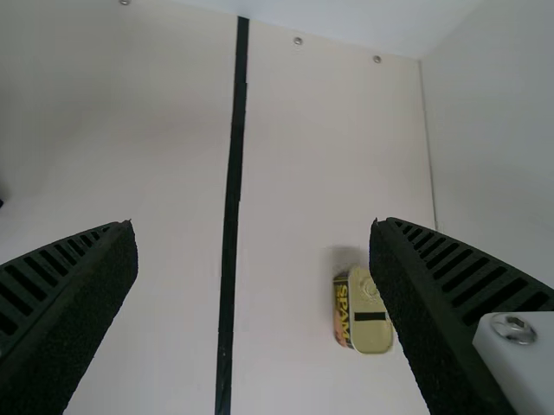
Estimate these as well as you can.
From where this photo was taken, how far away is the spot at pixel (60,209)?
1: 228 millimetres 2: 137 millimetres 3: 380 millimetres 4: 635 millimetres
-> 3
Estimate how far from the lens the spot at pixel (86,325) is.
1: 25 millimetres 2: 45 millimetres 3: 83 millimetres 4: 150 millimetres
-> 3
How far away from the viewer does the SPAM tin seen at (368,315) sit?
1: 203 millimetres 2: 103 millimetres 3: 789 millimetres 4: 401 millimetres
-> 4
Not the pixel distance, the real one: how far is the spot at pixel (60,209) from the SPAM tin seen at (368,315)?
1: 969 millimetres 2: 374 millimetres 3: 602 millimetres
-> 2
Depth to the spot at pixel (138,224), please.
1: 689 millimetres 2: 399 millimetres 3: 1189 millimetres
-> 2
